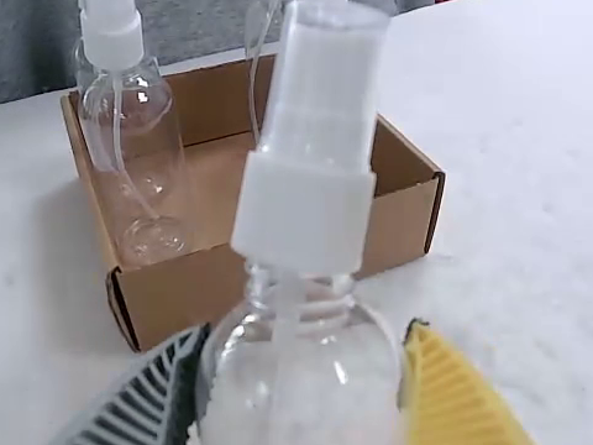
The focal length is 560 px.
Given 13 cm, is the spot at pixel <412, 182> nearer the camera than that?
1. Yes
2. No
2
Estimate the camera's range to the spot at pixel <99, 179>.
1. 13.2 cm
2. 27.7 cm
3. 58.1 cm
2
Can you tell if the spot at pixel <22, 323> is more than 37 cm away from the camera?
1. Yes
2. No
2
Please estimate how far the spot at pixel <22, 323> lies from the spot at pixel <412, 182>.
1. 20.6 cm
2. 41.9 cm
1
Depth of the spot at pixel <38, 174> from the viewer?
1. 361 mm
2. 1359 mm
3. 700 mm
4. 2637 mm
1
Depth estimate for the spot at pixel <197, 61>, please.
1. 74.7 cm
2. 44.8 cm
2
